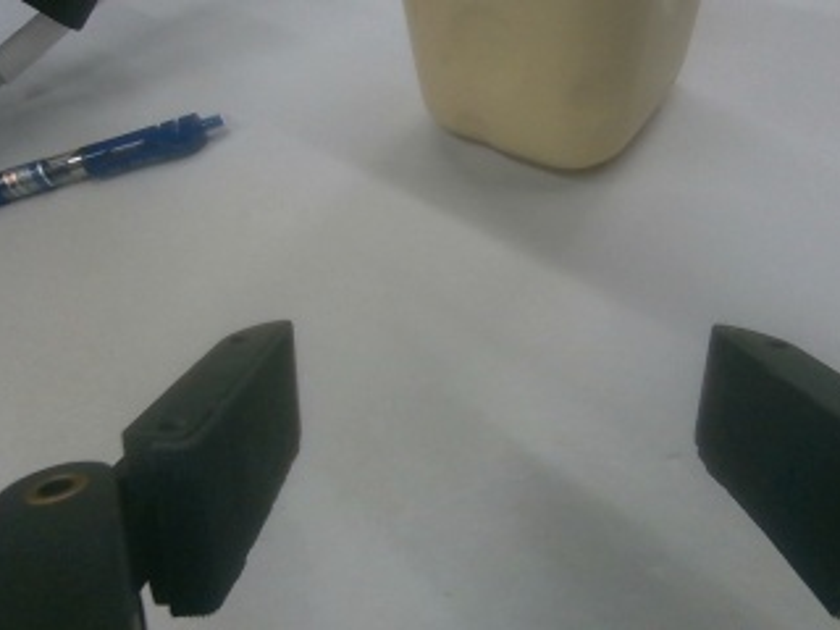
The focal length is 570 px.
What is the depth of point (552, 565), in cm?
13.5
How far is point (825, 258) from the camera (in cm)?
17.7
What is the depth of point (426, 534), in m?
0.142
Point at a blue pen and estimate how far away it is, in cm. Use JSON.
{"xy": [174, 137], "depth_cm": 23.5}
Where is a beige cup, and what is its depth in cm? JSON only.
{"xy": [549, 72], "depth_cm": 17.1}
